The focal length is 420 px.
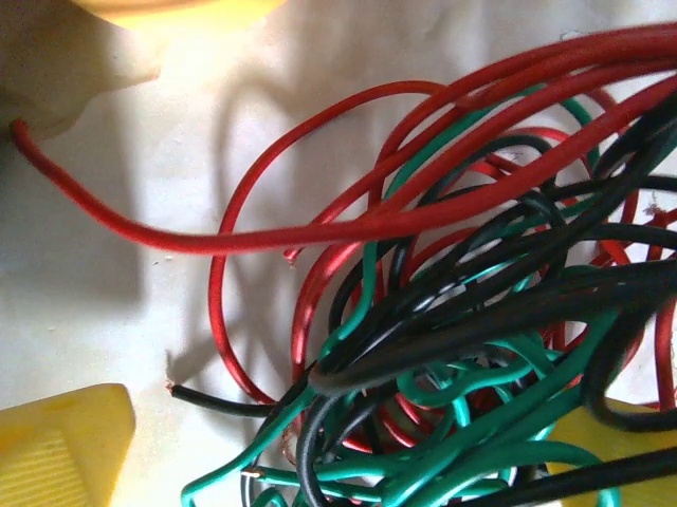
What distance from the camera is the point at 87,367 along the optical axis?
10.4 cm

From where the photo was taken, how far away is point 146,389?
0.351ft

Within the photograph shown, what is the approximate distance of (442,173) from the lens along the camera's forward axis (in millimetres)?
73

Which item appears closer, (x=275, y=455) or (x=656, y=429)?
(x=656, y=429)

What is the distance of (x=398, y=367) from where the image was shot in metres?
0.065

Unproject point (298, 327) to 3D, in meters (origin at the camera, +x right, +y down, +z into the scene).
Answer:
(-0.008, 0.017, 0.097)

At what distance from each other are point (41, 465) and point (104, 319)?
1.73 inches

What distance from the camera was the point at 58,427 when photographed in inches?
2.81

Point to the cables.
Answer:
(455,317)

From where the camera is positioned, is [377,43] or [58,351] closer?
[58,351]

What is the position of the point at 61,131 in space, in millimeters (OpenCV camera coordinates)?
(-68, -32, 104)

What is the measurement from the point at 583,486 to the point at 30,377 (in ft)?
0.393

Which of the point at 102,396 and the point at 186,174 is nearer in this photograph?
the point at 102,396

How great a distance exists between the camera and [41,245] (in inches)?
4.03

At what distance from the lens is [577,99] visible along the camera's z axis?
13.8 cm

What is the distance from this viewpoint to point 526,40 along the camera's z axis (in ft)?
0.445

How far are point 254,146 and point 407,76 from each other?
0.170ft

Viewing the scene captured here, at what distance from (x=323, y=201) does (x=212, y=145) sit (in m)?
0.034
